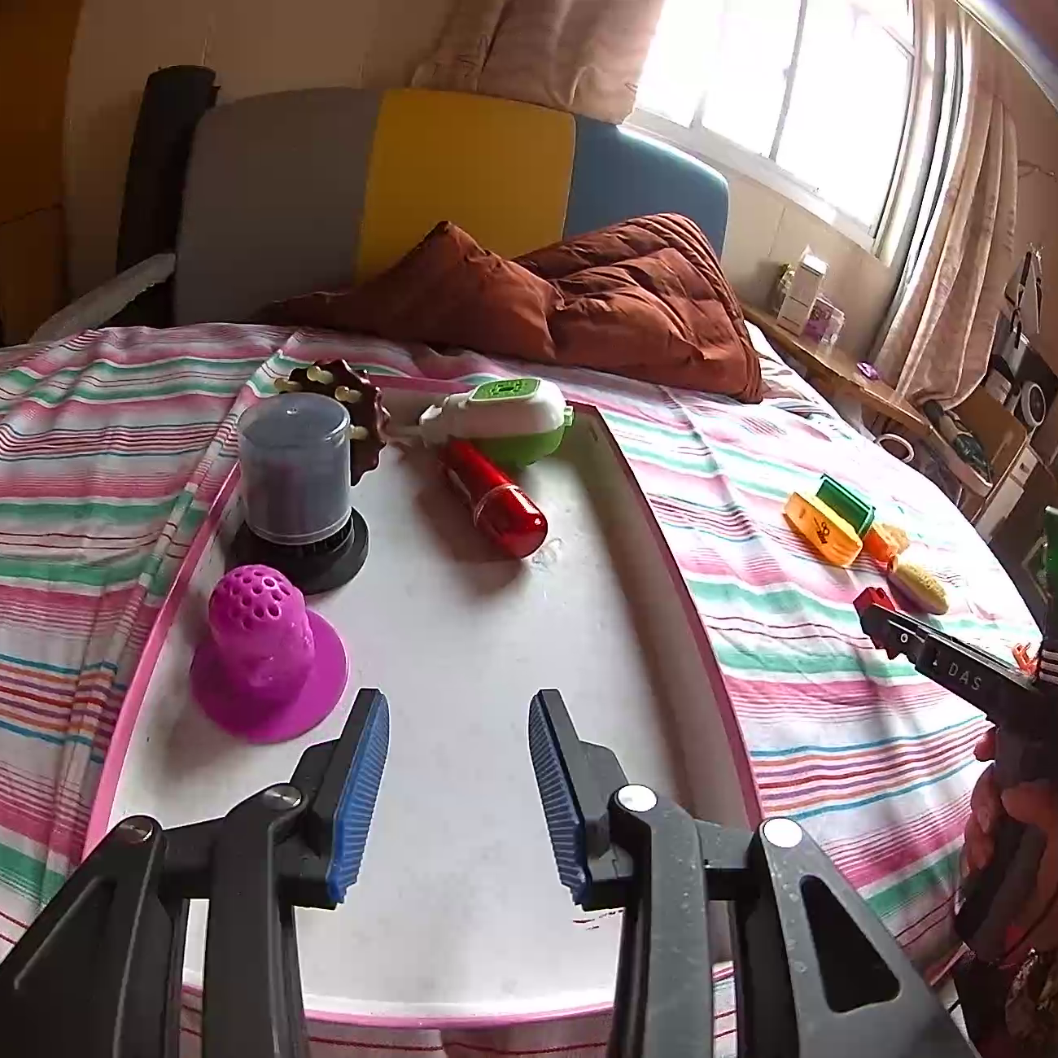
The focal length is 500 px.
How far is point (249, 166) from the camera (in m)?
0.653
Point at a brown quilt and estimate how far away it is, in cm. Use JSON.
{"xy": [638, 299], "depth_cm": 43.3}
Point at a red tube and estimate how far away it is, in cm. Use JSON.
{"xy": [502, 509], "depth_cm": 21.7}
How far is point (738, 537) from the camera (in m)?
0.287
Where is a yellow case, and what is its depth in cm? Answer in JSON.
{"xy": [832, 538], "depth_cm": 29.6}
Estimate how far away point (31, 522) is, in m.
0.203
